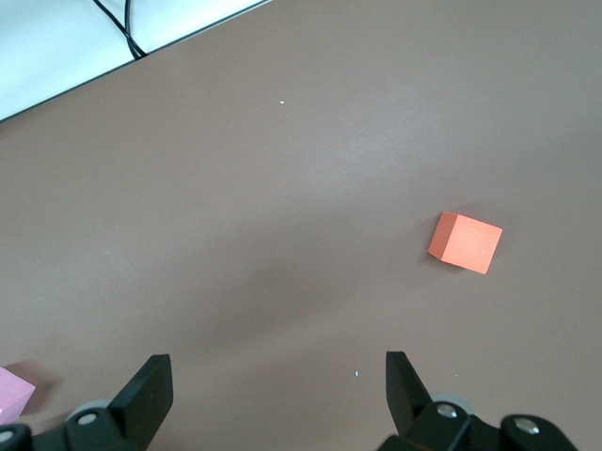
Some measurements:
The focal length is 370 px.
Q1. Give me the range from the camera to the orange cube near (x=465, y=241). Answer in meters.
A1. about 0.452 m

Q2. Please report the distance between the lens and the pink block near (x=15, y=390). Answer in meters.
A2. about 0.545 m

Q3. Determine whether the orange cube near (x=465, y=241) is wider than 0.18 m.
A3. no

